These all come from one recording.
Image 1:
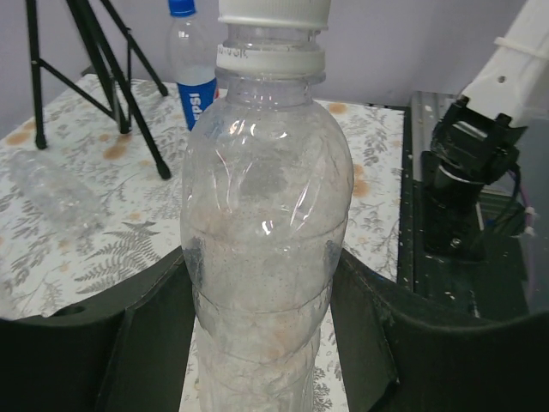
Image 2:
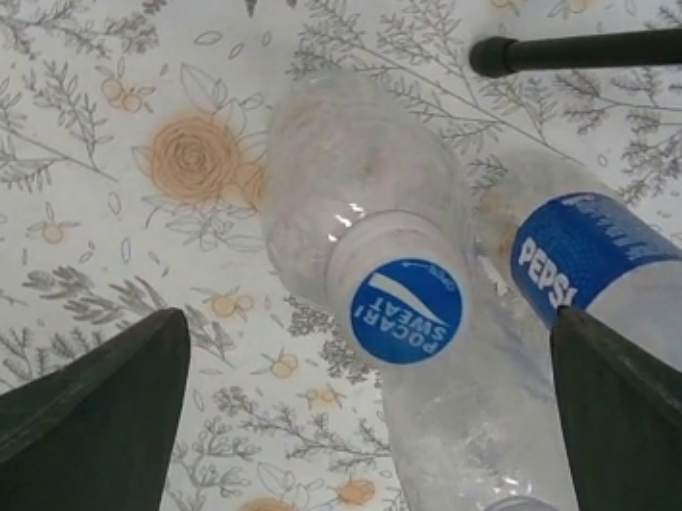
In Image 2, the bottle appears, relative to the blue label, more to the right.
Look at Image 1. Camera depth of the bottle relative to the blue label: closer.
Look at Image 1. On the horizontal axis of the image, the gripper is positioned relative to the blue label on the right.
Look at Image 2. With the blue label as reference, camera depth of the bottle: farther.
